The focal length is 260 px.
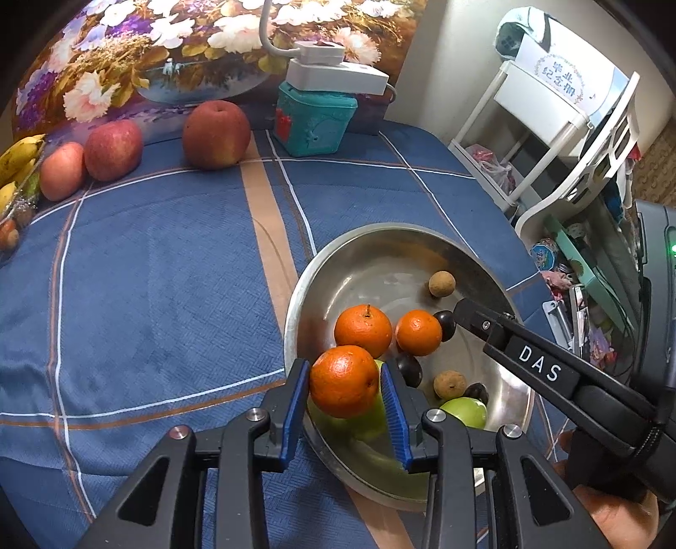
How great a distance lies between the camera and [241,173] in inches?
9.23

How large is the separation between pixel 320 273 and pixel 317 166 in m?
0.17

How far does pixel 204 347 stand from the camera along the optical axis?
0.16m

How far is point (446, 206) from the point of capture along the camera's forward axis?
0.33 m

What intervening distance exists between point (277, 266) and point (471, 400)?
0.18m

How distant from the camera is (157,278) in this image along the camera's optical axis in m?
0.16

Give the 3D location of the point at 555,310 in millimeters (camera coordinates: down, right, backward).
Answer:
(22, 341, -309)

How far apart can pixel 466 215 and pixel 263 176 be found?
0.28 m

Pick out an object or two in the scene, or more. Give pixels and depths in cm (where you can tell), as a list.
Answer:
- steel bowl (372, 249): 21.7 cm
- blue checked table cloth (148, 275): 16.0 cm
- white rack (549, 110)
- orange (344, 381): 11.5 cm
- teal box (314, 120): 23.9 cm

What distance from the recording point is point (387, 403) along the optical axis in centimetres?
10.7

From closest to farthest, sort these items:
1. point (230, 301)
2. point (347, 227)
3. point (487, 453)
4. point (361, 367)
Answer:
point (487, 453), point (361, 367), point (230, 301), point (347, 227)

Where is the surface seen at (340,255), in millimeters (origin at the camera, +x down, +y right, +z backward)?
(-31, -1, -193)

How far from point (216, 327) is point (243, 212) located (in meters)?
0.11

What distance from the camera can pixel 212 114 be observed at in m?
0.18

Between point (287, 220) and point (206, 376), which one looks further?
point (287, 220)

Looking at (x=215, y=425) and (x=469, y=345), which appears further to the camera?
(x=469, y=345)

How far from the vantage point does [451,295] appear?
0.25 m

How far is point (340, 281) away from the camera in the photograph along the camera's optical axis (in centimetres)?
20.2
